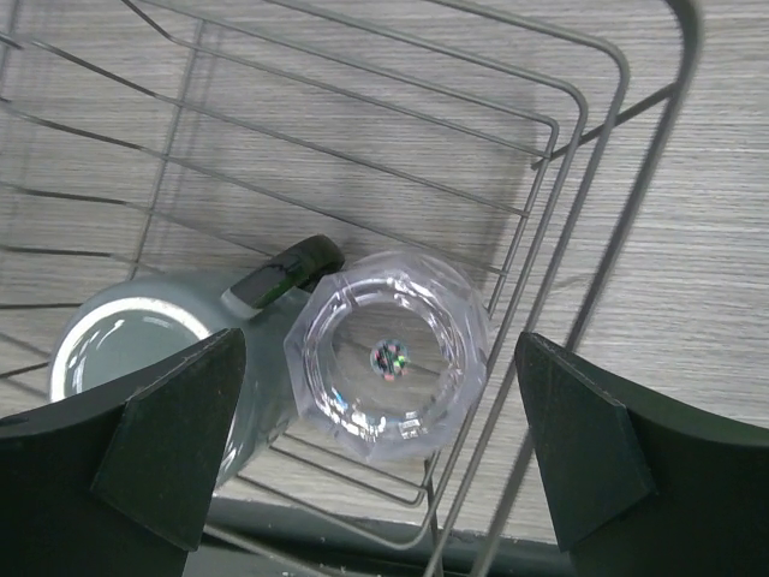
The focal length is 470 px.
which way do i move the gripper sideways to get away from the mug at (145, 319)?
right
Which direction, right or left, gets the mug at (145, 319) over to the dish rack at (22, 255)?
left
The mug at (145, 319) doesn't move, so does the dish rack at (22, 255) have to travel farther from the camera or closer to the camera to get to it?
closer
